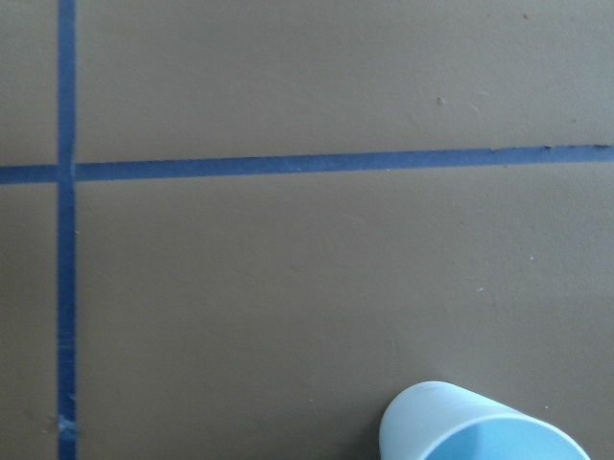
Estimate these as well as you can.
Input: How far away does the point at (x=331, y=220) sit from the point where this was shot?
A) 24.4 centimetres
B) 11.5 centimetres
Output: A)
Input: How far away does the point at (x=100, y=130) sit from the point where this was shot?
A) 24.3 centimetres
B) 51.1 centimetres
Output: A)
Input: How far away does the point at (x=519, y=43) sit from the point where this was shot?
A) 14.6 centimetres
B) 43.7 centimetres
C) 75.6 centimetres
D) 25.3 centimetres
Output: D)
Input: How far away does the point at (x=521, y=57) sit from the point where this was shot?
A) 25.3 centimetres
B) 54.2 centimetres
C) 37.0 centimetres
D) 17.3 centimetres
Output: A)
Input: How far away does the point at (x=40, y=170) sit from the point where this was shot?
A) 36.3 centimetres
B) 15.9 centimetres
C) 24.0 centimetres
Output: C)
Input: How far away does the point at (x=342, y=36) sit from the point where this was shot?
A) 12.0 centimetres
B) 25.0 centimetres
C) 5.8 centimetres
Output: B)
